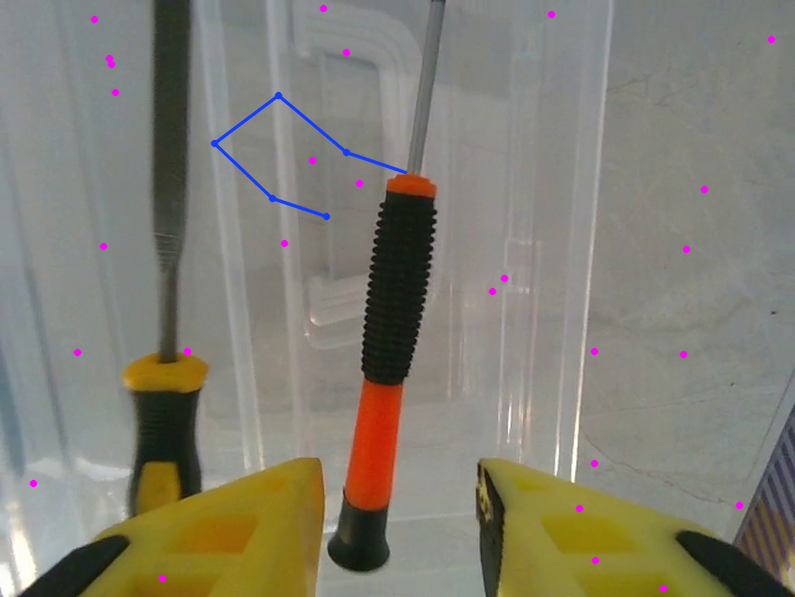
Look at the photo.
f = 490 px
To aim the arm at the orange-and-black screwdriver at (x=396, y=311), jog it 1 millimetre left and 22 millimetres up.
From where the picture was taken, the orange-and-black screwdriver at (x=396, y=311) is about 108 millimetres away.
